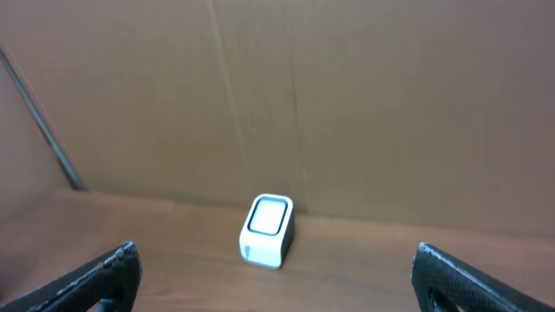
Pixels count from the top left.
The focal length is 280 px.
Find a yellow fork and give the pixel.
No yellow fork visible
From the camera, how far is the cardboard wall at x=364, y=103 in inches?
20.2
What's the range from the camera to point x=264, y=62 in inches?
20.9
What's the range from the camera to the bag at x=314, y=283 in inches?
Not in the image
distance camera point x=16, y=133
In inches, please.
34.6
